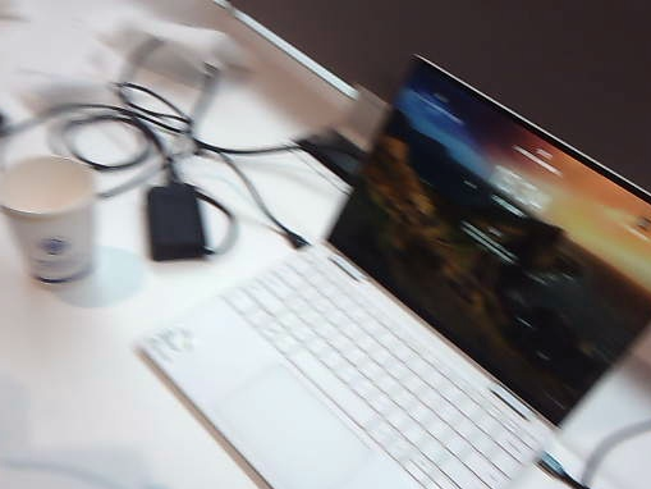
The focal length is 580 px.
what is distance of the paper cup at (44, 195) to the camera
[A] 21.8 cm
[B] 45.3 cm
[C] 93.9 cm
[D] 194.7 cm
[B]
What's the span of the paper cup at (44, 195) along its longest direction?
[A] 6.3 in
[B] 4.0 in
[B]
